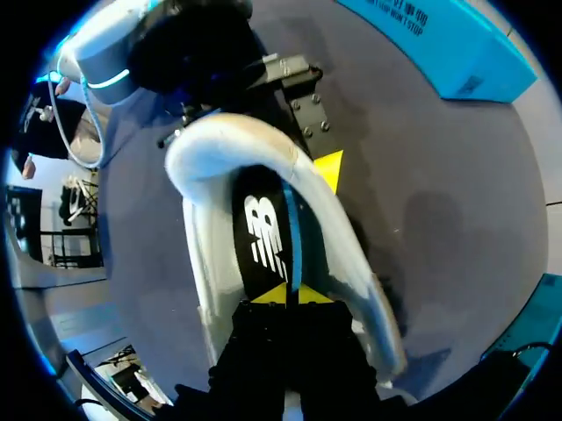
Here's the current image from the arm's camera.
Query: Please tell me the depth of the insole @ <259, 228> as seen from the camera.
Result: approximately 118 mm
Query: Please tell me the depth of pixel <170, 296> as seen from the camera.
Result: approximately 182 mm
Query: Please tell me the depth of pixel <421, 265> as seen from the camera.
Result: approximately 145 mm
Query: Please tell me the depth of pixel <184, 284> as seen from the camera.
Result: approximately 179 mm
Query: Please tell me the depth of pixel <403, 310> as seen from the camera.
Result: approximately 144 mm
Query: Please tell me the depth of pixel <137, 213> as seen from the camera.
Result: approximately 199 mm
